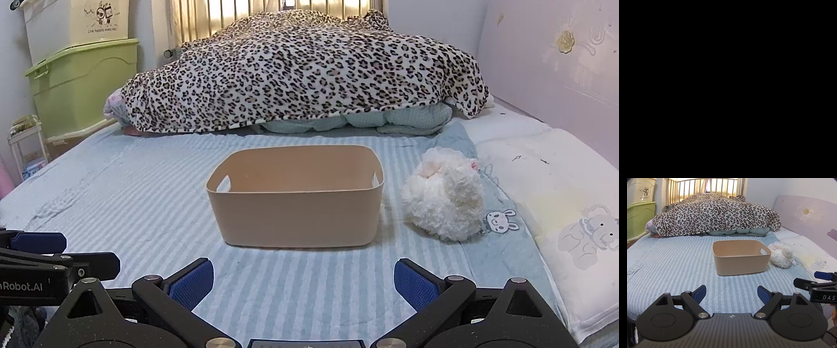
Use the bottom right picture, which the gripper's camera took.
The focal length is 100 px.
- Please work out how wide the tan plastic bin at pixel (x=742, y=261) is.
- 26.9 cm.
- how far away is the fluffy white plush toy at pixel (x=781, y=255) from the camera in this shot
- 53.9 cm.
